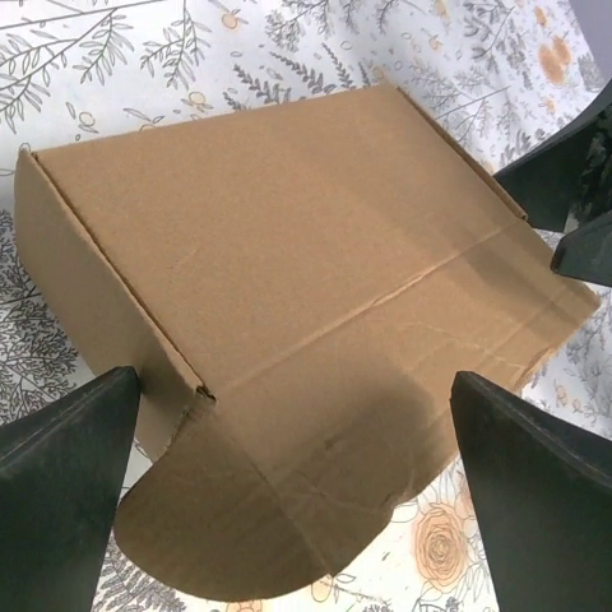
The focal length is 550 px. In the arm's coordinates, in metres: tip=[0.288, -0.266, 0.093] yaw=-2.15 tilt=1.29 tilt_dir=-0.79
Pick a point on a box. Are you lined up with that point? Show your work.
Box: pixel (278, 254)
Going straight down, the gripper lands at: (298, 380)
Offset right in the picture ≈ -0.003 m
Offset up in the picture ≈ 0.040 m
Picture right, in the arm's axes = (cos(yaw), sin(yaw)) = (cos(-2.15), sin(-2.15)) = (-0.547, -0.837)
Picture up, in the arm's axes = (-sin(yaw), cos(yaw)) = (0.837, -0.547)
Move = offset right * picture right + offset up * picture up = -0.003 * (-0.547, -0.837) + 0.040 * (0.837, -0.547) = (0.035, -0.019) m
Goal = tip + move = (0.288, -0.266) + (0.035, -0.019) = (0.323, -0.285) m
Length of the move = sqrt(0.035^2 + (-0.019)^2) = 0.040 m
Lined up (within 0.02 m)? 0.040 >= 0.02, so no
